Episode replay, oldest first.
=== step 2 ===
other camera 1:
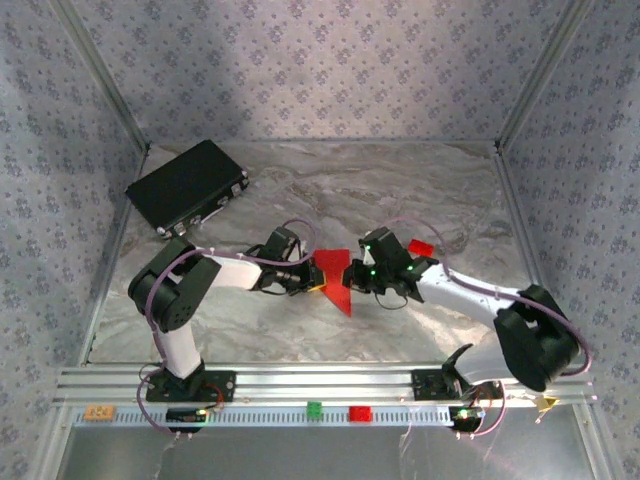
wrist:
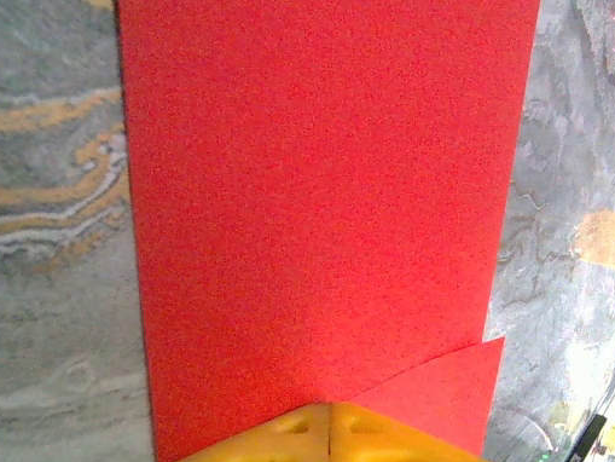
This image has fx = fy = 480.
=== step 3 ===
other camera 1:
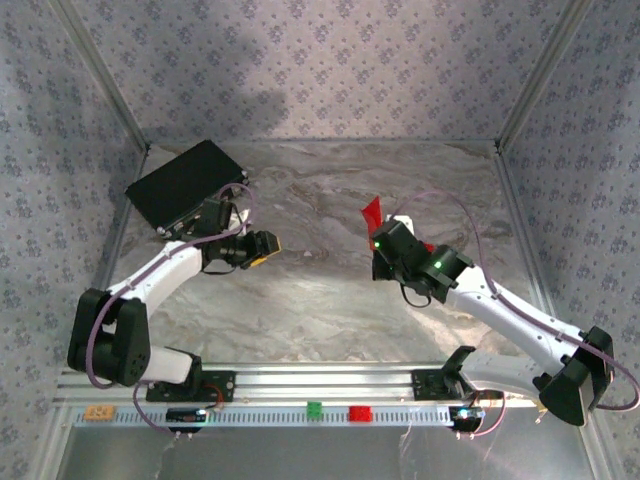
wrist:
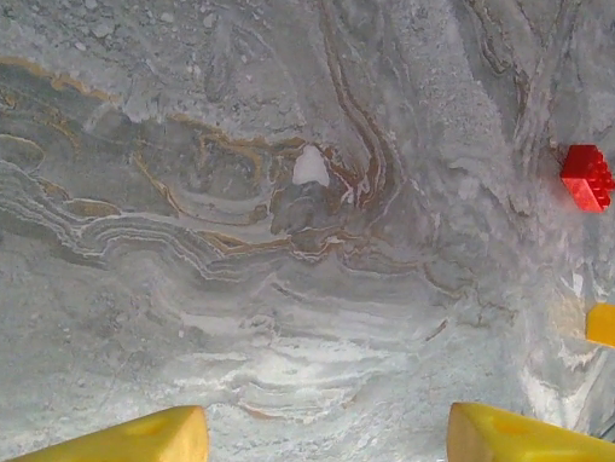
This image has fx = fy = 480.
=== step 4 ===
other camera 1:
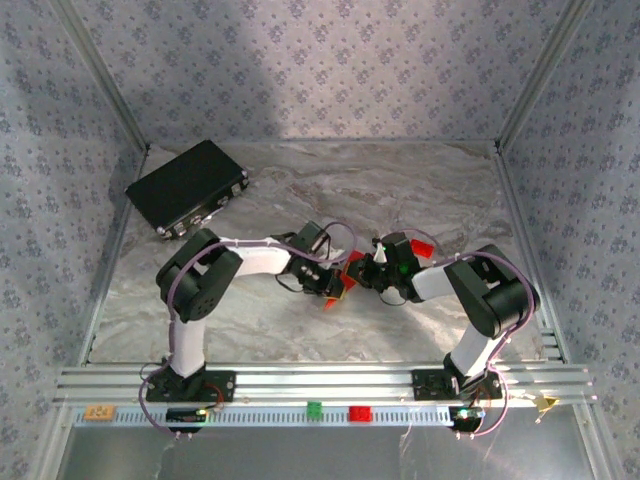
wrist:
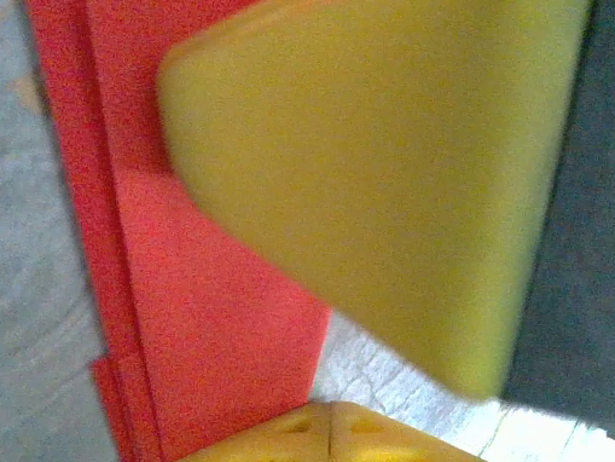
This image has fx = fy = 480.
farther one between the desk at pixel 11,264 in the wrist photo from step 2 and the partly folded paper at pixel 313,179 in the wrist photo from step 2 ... partly folded paper
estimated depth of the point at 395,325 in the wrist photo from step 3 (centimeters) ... 27.0
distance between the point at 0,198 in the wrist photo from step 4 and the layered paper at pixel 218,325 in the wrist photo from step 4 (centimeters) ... 3.2
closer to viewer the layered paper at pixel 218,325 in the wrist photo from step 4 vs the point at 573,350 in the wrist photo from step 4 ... point at 573,350 in the wrist photo from step 4
